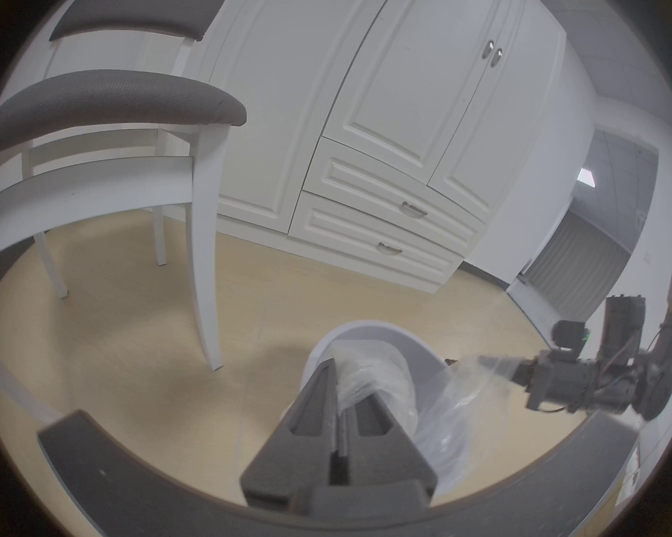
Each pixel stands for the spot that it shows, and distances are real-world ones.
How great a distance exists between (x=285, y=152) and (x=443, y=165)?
1.764ft

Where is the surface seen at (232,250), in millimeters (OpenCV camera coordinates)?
(-373, -64, 625)

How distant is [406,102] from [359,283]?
0.671 meters

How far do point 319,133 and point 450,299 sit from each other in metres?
1.052

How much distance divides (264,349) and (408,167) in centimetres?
68.7

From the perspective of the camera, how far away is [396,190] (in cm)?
60.4

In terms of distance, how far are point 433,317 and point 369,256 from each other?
15.66 inches

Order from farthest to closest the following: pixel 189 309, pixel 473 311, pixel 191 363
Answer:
pixel 473 311 > pixel 189 309 > pixel 191 363

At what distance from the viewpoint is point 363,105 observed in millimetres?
446

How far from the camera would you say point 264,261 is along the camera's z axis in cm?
65.2

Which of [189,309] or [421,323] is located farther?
[421,323]

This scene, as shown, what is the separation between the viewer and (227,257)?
587mm

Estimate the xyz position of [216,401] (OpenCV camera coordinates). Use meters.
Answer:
(-0.225, 0.252, 0.270)

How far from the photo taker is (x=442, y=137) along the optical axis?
499 millimetres

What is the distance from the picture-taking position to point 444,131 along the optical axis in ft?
1.596

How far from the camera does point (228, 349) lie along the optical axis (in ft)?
1.198

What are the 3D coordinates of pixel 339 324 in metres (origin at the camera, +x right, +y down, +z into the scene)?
(0.012, 0.170, 0.554)

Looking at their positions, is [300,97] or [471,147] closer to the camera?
[300,97]

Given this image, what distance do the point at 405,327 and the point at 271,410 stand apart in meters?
0.514

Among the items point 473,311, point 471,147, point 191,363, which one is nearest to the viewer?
point 191,363

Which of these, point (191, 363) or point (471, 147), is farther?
point (471, 147)

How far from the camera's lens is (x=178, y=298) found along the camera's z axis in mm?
396

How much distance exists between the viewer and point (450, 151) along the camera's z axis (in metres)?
0.525
